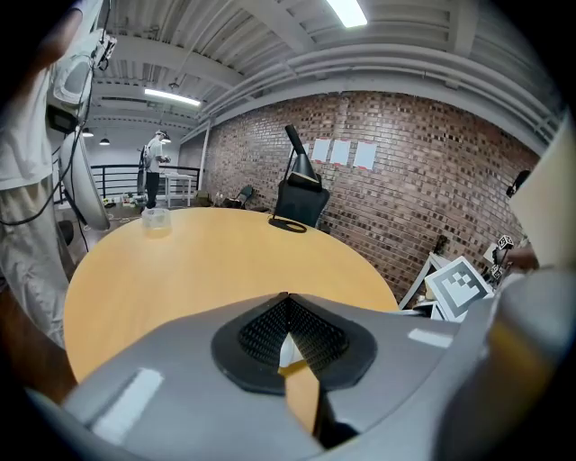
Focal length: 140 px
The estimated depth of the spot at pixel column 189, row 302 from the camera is 20 cm.
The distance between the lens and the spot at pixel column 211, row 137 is 349 cm.
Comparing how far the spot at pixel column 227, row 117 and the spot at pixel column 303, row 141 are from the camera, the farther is the spot at pixel column 227, row 117.
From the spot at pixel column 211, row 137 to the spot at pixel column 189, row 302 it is 500 cm.
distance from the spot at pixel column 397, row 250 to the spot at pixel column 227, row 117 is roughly 457 cm
